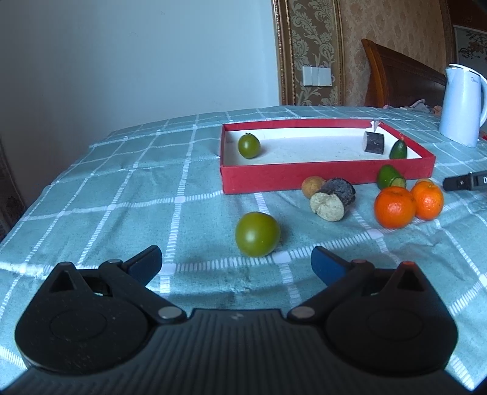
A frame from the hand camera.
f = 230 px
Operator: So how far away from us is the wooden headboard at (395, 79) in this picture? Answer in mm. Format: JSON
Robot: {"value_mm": 1017}
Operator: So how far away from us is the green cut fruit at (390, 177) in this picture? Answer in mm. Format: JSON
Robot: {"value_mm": 211}
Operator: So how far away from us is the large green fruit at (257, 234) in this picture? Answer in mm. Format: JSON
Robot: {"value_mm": 157}
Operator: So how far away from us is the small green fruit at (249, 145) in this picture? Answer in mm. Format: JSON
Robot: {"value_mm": 311}
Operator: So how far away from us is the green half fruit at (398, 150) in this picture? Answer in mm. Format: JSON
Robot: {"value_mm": 280}
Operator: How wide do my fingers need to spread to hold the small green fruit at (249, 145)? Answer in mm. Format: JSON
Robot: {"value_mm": 36}
